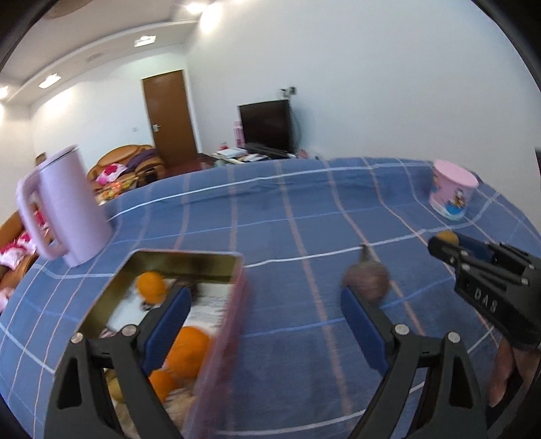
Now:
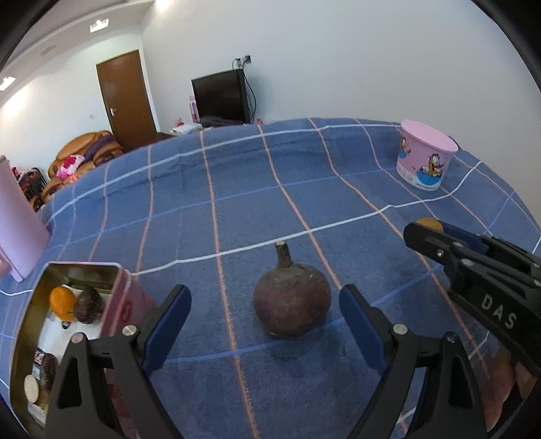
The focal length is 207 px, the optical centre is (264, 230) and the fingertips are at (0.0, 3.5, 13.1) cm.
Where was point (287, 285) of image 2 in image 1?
[370, 270]
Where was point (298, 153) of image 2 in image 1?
[356, 186]
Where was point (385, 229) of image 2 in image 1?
[421, 246]
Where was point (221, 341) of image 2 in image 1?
[314, 315]
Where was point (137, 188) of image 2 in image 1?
[217, 201]
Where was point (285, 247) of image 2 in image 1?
[365, 247]
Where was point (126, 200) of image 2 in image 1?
[207, 210]
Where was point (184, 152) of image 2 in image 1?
[263, 176]
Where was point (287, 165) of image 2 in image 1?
[348, 195]
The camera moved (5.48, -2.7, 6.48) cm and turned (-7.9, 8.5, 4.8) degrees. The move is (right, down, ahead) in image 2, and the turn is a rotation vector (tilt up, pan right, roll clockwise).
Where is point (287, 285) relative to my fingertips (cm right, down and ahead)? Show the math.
Same point in image 1: (370, 270)
Lens distortion: noticeable, but triangulation still works here
With the camera's turn undone = (370, 270) rotated by (7.9, -8.5, -4.8) degrees = (334, 232)
Parallax in y = 232 − 285 = -53 px
Pixels from centre = 232 − 230 = 2 px
Depth = (focal length × move down − pixels from centre × move ahead) / parallax = (207 × (-2.7) − 2 × 6.48) / (-53) = (-558.9 − 12.96) / (-53) = -571.86 / (-53) = 10.8 cm
Right of the camera = (x − centre x) × depth / focal length = (287 − 264) × 10.8 / 207 = 1.2 cm
Down from the camera = (y − centre y) × depth / focal length = (285 − 230) × 10.8 / 207 = 2.9 cm
From the fingertips = (right, down, depth) − fingertips = (1.2, 2.9, 10.8) − (0.0, 3.5, 13.1) = (1.2, -0.6, -2.3) cm
Between the fingers? maybe
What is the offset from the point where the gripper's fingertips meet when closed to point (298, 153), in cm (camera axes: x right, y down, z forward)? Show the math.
Same point in image 1: (356, 186)
Lens distortion: too large to triangulate
Depth by eye ≈ 28.4 cm
Right of the camera ≈ 4.8 cm
Down from the camera ≈ -11.2 cm
From the fingertips = (right, down, depth) − fingertips = (4.8, -11.2, 28.4) − (0.0, 3.5, 13.1) = (4.8, -14.7, 15.3) cm
Between the fingers? no
